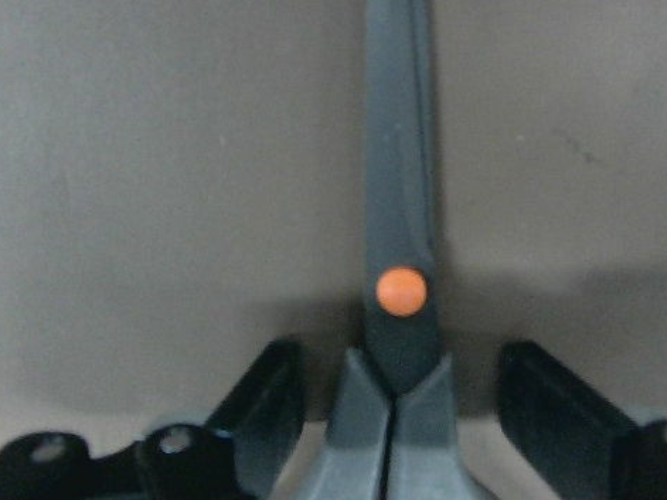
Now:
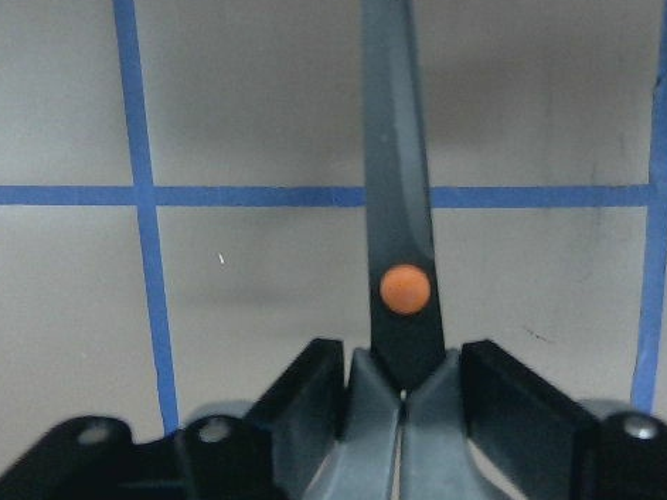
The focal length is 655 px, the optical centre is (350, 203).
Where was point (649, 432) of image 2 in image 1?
on the gripper
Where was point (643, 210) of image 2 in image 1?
out of view
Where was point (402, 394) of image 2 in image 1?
moved
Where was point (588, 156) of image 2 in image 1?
out of view
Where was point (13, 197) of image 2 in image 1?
out of view
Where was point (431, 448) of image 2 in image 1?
moved
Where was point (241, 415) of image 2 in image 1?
on the gripper
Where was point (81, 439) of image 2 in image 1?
on the gripper
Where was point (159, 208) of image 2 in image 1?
out of view
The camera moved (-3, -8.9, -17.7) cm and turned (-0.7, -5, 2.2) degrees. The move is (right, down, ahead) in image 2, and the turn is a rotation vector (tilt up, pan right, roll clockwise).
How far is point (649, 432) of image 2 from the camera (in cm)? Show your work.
Same point in image 1: it moves with the camera, so can't triangulate
Depth by eye ≈ 10.0 cm
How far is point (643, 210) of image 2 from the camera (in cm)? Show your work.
Same point in image 1: out of view, so can't triangulate
Depth by eye ≈ 28.8 cm
